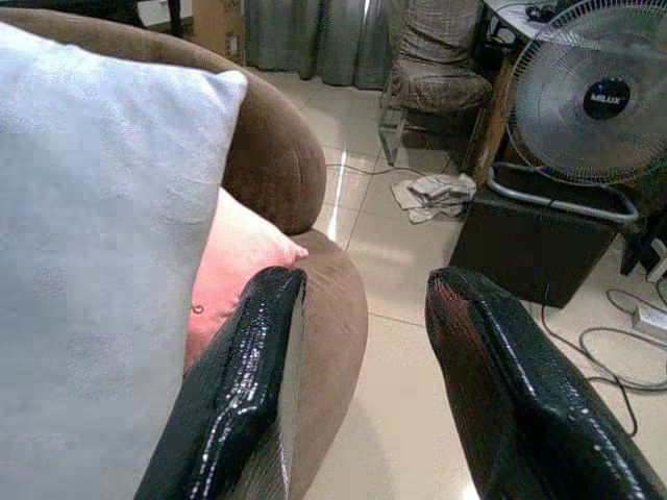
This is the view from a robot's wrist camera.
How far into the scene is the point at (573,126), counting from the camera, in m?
1.076m
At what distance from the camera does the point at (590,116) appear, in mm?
1041mm
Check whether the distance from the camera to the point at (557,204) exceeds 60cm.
Yes
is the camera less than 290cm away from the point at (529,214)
Yes
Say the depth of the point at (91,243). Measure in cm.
22.9cm
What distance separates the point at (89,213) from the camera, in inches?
9.1in
